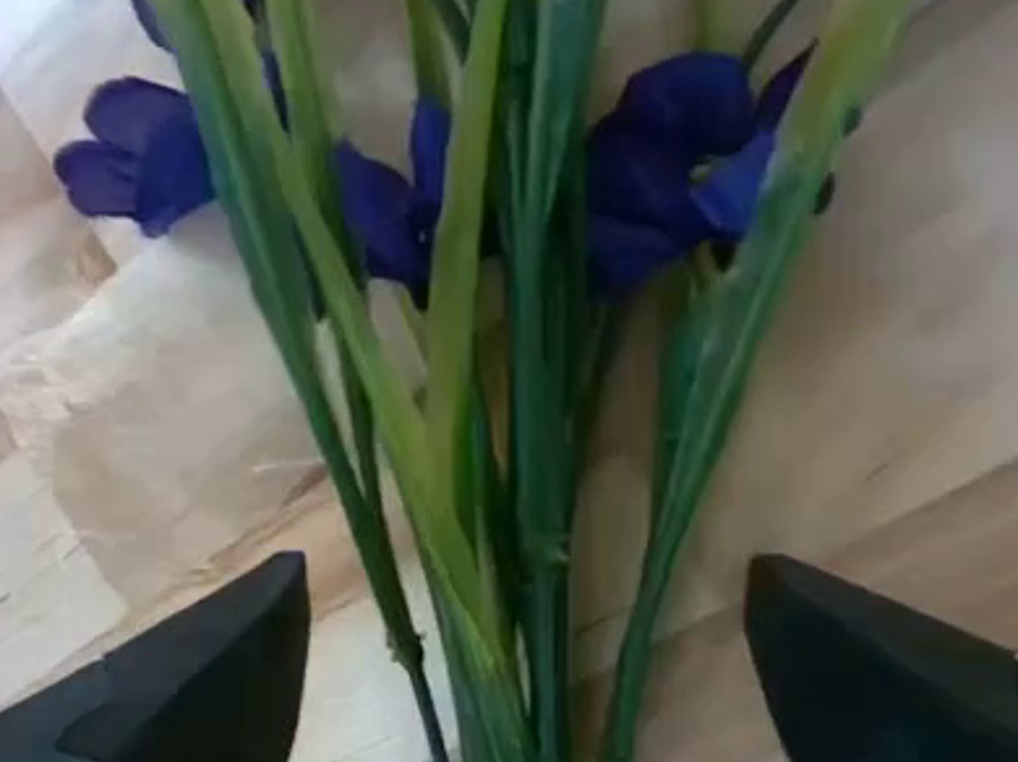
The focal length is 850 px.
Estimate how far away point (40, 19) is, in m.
0.12
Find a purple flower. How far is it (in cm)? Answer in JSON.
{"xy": [690, 123], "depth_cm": 8.8}
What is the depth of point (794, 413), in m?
0.10
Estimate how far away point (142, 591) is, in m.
0.13
